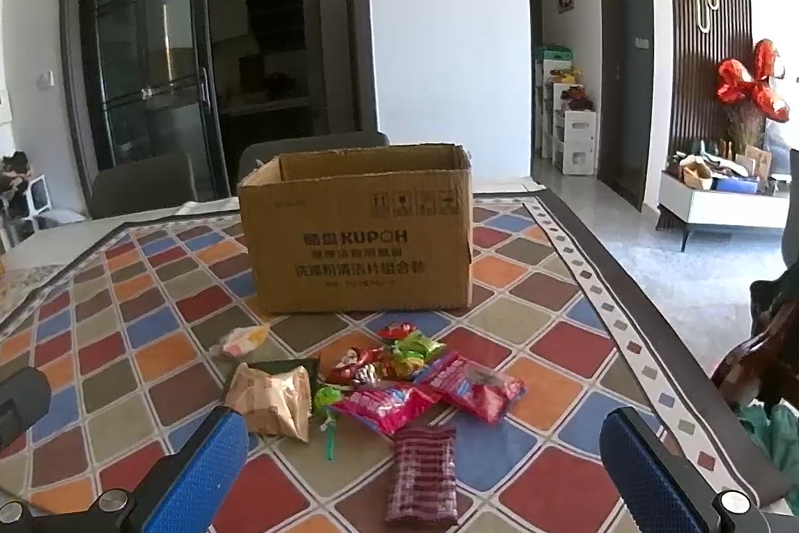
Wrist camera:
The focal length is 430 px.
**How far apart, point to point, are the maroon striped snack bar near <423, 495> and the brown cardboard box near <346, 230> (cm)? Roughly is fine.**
26 cm

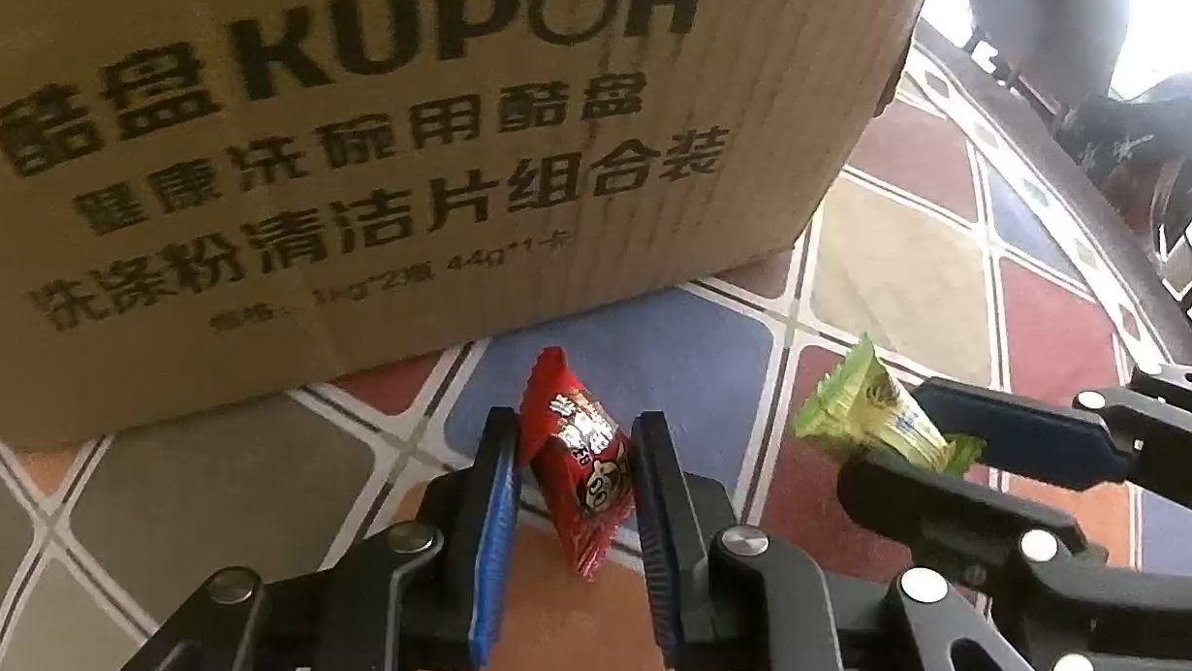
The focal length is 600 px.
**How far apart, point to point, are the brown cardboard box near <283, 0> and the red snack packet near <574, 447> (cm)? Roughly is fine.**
9 cm

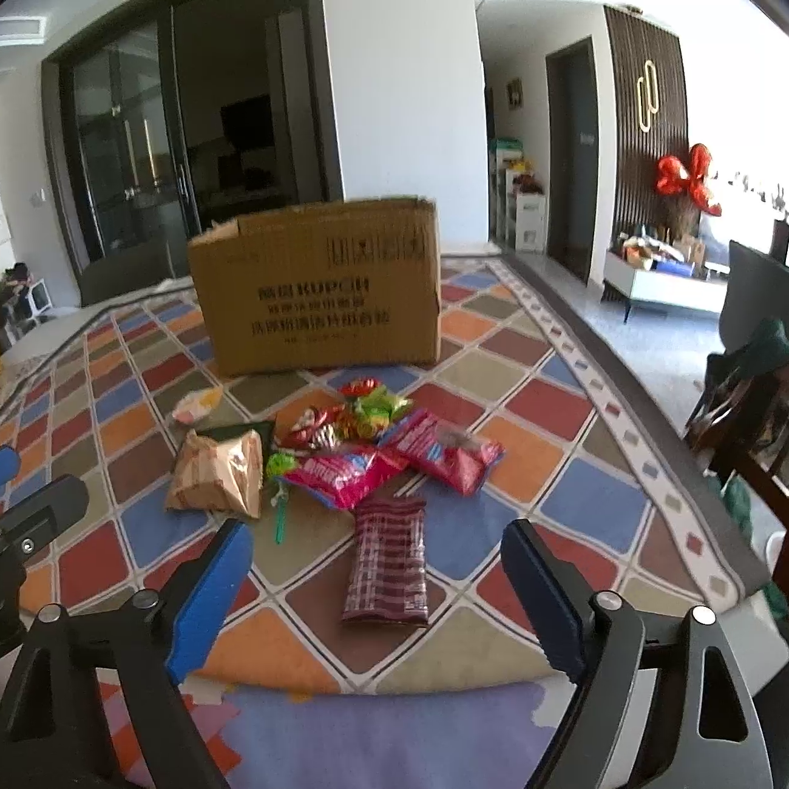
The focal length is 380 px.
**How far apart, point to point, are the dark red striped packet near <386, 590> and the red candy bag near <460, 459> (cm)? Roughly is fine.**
10 cm

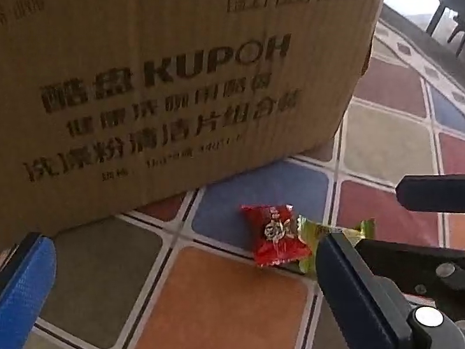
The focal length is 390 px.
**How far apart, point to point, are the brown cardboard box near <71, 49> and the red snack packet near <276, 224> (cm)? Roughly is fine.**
13 cm

